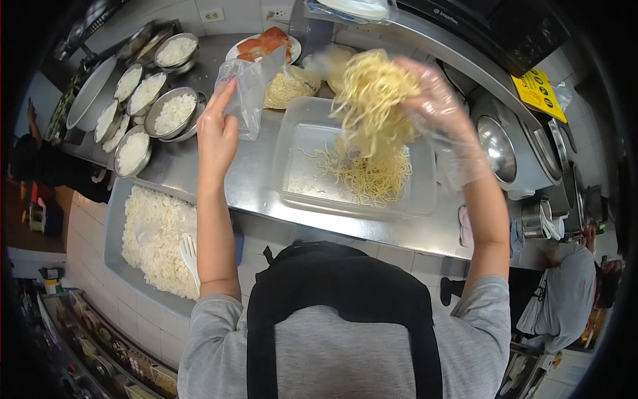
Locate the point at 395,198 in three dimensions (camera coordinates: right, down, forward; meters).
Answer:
(0.197, -0.024, 0.503)

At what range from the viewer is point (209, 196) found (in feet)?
0.80

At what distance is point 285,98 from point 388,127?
1.066 ft

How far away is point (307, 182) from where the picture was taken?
0.49 meters

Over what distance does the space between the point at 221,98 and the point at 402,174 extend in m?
0.46

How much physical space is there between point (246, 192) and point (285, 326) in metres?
0.36

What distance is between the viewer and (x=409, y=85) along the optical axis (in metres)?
0.19

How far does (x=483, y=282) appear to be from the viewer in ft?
0.63

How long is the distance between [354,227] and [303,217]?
0.406 ft

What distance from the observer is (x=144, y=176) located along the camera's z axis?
448 millimetres

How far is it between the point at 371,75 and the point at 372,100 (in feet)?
0.11

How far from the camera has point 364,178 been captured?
49.6 cm

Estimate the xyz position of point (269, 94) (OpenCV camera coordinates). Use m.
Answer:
(-0.133, -0.298, 0.471)

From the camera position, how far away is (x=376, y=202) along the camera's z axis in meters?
0.50

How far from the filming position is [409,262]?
4.190 ft

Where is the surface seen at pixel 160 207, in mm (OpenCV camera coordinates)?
(-600, 1, 599)

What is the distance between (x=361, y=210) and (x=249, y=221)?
0.91m

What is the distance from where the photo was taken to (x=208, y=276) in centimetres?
29.0
